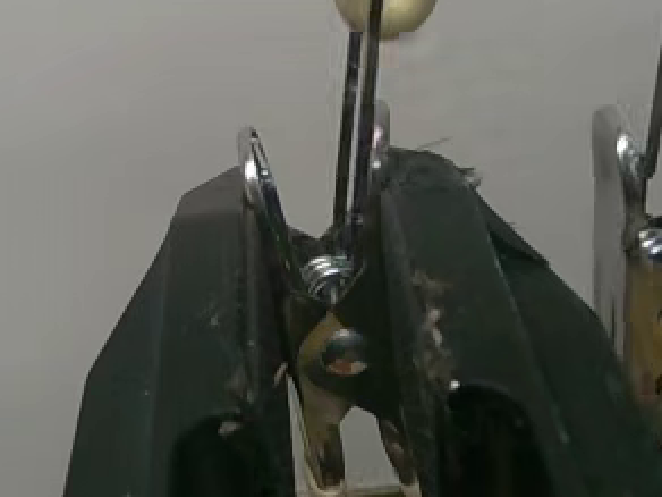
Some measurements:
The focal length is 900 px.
(1) How far into the scene is the point at (112, 364), counting from the camera?
(1) 2.9 inches (2) 1.8 inches (3) 4.5 inches
Solution: 1
(2) Depth to the point at (586, 343), please.
(1) 4.9 inches (2) 2.8 inches
Solution: 2
(3) What's the depth of the point at (261, 291) in this frame?
(1) 1.7 inches (2) 3.2 inches
Solution: 2
(4) 4.9 inches — is the point at (422, 352) closer than that to the camera?
(1) No (2) Yes
Solution: 2
(5) How far are the point at (261, 291) and the point at (472, 357) from each other?
(1) 1.4 inches (2) 0.8 inches
Solution: 2
